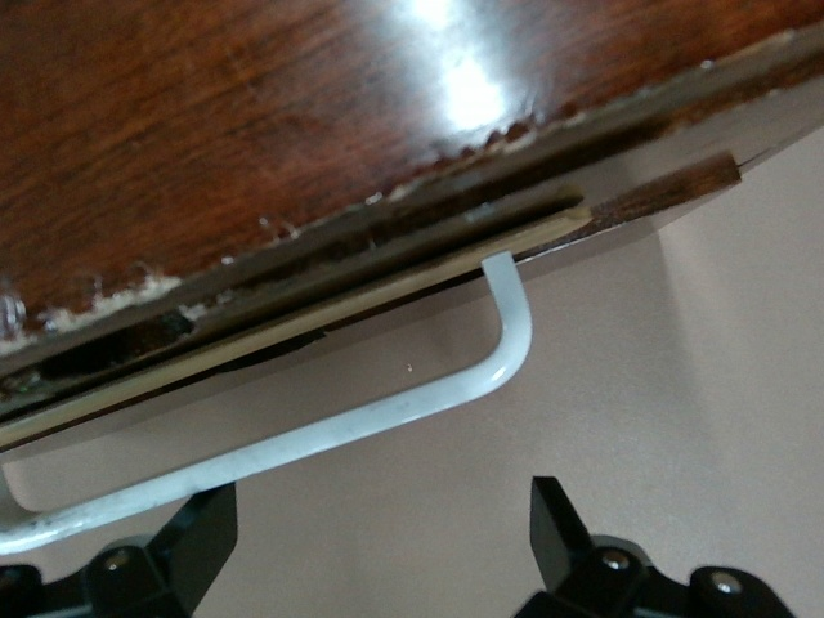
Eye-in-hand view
The white handle at (x=27, y=531) - right of the hand or not? Return JSON. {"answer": false}
Estimate the distance from the camera to the white handle at (x=27, y=531). Give it in millimeters. Roughly is fine. Return JSON. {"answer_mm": 131}
